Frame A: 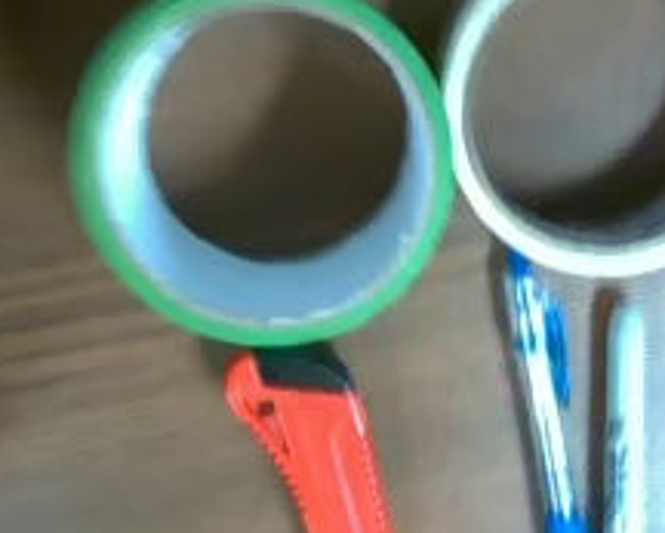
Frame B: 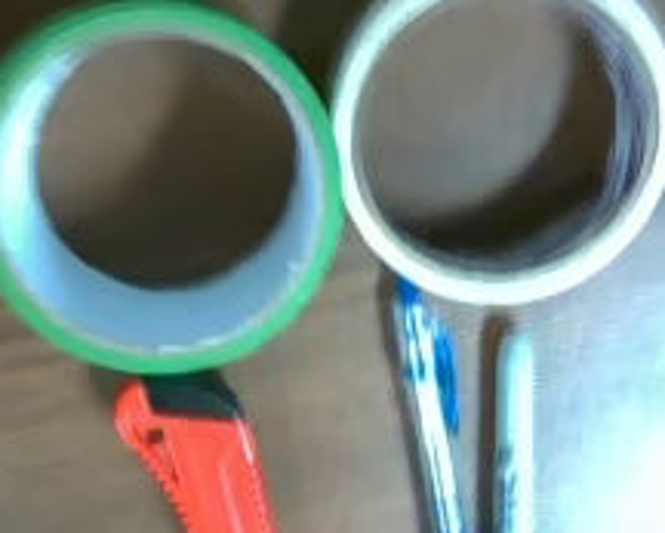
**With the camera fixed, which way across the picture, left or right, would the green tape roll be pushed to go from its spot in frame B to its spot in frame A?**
right

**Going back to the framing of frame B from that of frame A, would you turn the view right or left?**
right

